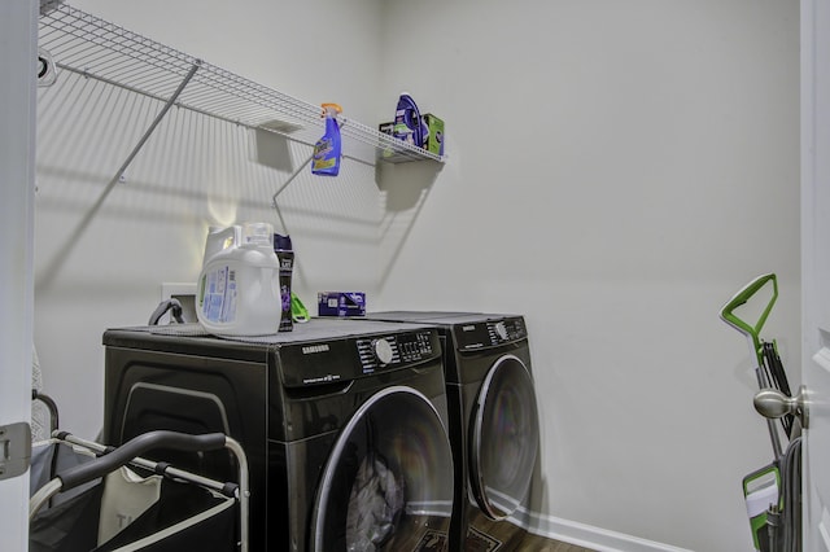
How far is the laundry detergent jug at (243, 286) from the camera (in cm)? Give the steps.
Edge pixels: (239, 225), (239, 336)
Physical size ≈ 27.1 cm
Apparent size = 336 - 225 = 111 px
Focal length ≈ 510 px
Depth = focal length * physical size / apparent size = 510 * 27.1 / 111 = 124.5 cm
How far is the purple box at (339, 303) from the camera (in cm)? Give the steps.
Edge pixels: (317, 304), (366, 304)
Physical size ≈ 19.8 cm
Apparent size = 366 - 317 = 49 px
Depth = focal length * physical size / apparent size = 510 * 19.8 / 49 = 206.1 cm
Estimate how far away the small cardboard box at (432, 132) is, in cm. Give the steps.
Edge pixels: (433, 114), (436, 155)
Physical size ≈ 18.8 cm
Apparent size = sqrt((436 - 433)^2 + (155 - 114)^2) = 41 px
Depth = focal length * physical size / apparent size = 510 * 18.8 / 41 = 233.9 cm
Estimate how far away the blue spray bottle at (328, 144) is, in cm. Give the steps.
Edge pixels: (334, 104), (324, 176)
Physical size ≈ 26.4 cm
Apparent size = sqrt((334 - 324)^2 + (176 - 104)^2) = 73 px
Depth = focal length * physical size / apparent size = 510 * 26.4 / 73 = 184.4 cm
